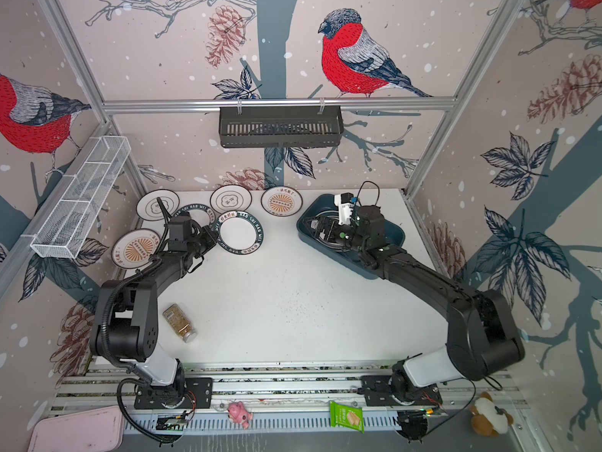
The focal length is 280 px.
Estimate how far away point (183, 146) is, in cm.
108.3
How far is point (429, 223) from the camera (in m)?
1.127
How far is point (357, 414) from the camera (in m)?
0.703
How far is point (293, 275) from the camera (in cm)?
97.0
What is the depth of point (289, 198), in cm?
120.1
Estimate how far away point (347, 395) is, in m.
0.750
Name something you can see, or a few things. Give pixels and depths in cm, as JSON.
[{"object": "brown white plush dog", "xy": [487, 419], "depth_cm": 68.2}, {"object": "aluminium base rail", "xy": [320, 397], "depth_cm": 74.4}, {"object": "black hanging wire basket", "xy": [239, 127], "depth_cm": 95.3}, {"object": "pink plush toy", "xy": [237, 413], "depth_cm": 69.3}, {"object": "spice jar with granules", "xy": [176, 316], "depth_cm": 83.3}, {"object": "aluminium horizontal frame bar", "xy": [106, 104], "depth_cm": 93.5}]
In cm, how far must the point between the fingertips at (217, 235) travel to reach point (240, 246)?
8.6
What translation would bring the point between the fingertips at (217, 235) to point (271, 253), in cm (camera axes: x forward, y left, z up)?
7.3, -18.6, -7.2
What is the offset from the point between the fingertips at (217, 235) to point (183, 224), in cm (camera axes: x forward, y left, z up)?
-21.1, 5.6, 4.1
